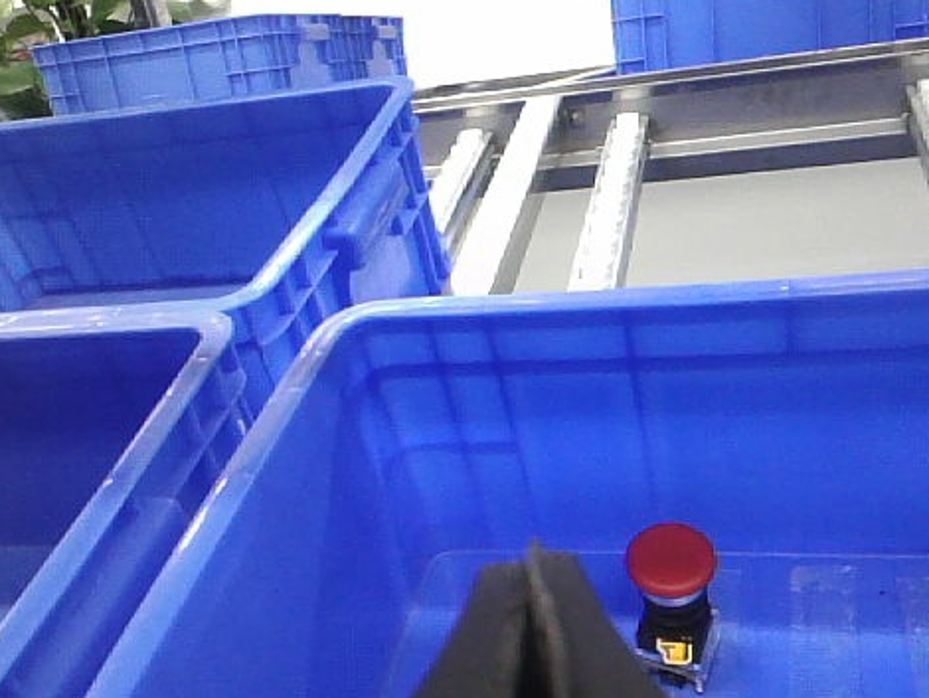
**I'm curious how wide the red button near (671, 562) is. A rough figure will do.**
4 centimetres.

